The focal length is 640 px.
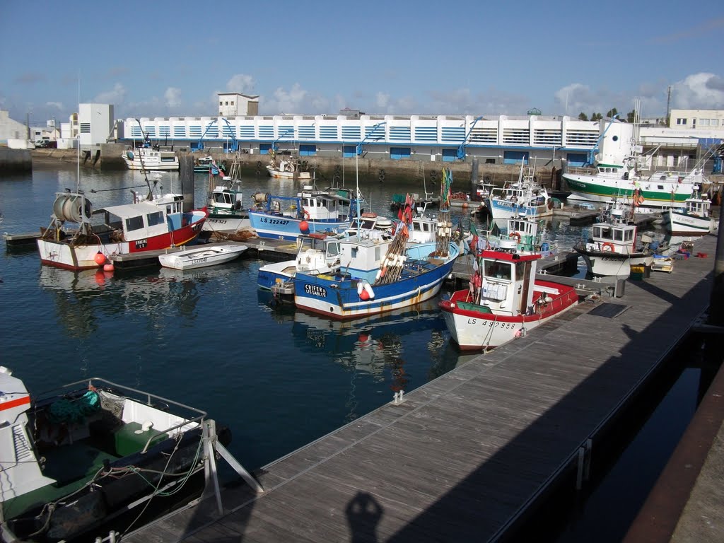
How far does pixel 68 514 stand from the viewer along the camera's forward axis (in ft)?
28.4

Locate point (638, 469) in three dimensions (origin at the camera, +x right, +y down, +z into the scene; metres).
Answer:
(5.40, 3.87, 12.50)

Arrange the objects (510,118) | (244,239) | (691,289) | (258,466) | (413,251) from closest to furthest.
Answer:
(258,466)
(691,289)
(413,251)
(244,239)
(510,118)

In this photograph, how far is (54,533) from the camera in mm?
8516

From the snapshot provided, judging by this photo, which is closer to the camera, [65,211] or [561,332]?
[561,332]

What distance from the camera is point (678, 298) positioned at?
69.3 feet

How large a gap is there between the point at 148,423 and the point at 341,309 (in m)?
10.5

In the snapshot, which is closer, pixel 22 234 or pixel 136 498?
pixel 136 498

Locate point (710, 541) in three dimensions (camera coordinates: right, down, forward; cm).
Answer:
(320, 248, 588)

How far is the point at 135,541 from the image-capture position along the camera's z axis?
763 cm

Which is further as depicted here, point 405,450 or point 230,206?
point 230,206

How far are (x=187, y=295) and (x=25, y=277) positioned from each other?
24.6 ft

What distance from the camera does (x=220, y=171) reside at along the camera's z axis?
49.7 meters

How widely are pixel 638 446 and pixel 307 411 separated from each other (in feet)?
23.5

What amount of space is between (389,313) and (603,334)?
314 inches

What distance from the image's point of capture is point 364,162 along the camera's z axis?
7731cm

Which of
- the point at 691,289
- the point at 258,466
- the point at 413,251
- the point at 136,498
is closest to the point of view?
the point at 136,498

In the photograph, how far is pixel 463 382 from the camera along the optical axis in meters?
13.0

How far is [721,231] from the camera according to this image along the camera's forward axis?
18.7 m

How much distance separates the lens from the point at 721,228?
61.3 feet

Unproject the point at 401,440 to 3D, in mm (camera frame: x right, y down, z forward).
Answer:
(630, 2719, 10281)

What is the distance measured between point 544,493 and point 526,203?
115 feet

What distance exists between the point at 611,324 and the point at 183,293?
51.2 feet
